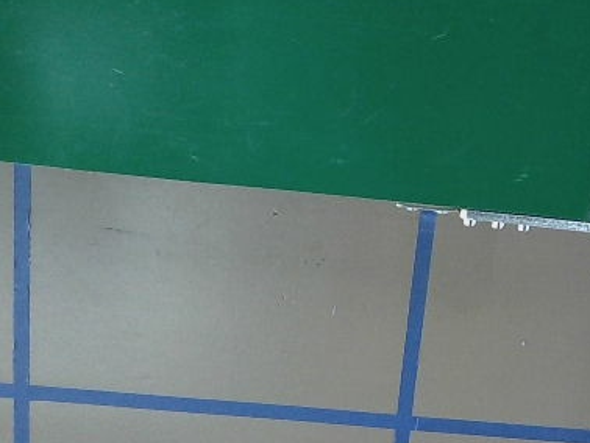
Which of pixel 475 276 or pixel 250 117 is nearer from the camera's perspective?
pixel 250 117

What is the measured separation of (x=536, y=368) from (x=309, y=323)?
0.483 ft

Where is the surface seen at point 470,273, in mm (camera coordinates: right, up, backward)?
(109, -32, -438)

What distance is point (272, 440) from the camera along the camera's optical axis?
47.3 centimetres

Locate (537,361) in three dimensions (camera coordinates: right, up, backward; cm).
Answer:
(15.4, -8.9, -44.4)

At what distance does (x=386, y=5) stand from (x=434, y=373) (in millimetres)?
232

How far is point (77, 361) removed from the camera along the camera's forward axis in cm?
47.5

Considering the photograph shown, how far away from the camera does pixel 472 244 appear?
43.4 centimetres

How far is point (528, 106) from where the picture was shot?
34.9 centimetres

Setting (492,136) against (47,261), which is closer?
(492,136)

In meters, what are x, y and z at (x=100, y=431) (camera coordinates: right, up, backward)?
(-0.125, -0.136, -0.484)

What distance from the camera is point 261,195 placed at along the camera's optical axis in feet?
1.449

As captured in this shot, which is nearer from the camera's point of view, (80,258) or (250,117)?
(250,117)

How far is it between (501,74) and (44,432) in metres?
0.364

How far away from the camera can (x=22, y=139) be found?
37.7 cm

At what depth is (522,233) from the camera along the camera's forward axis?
42.9cm

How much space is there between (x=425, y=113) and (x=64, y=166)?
7.17 inches

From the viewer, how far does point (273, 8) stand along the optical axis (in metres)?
0.354

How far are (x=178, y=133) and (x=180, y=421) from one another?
205mm

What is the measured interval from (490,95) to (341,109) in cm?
7.5

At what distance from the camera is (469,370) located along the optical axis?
450 mm
